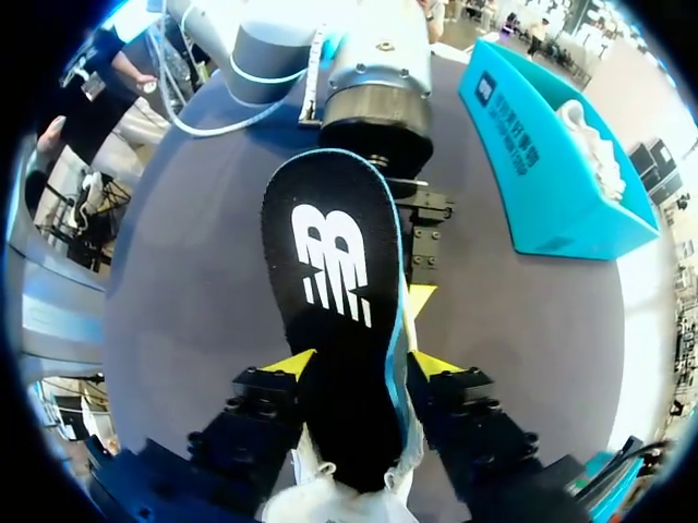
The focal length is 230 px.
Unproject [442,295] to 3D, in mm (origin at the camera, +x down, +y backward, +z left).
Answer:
(28, -223, -79)

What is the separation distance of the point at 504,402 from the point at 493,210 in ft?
0.770

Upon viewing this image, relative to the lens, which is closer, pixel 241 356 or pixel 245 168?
pixel 241 356

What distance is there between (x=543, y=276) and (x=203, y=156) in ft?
1.750

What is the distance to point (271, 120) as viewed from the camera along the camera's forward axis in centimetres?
29.3

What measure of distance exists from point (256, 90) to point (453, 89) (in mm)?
380

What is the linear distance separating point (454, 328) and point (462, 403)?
0.154 meters

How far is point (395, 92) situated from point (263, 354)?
9.33 inches

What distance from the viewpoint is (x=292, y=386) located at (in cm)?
7.7

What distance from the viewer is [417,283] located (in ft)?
0.557

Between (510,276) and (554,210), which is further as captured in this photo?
(510,276)

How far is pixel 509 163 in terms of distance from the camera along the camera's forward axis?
0.232m

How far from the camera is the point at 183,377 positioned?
18.4 cm

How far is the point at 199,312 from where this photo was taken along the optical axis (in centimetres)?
20.8

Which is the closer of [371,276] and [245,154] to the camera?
[371,276]

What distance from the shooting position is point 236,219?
0.240 meters

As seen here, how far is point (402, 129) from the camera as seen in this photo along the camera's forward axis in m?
0.095

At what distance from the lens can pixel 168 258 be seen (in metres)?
0.223

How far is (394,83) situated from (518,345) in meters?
0.289

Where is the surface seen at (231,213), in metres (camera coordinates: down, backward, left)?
(-0.067, -0.243, 0.163)

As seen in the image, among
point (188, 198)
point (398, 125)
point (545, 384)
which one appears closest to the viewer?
point (398, 125)

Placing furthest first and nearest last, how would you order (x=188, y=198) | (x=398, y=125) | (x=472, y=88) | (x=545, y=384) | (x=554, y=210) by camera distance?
(x=472, y=88), (x=188, y=198), (x=545, y=384), (x=554, y=210), (x=398, y=125)

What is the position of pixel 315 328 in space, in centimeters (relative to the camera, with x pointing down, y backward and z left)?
(3.3, -12.0, 2.6)
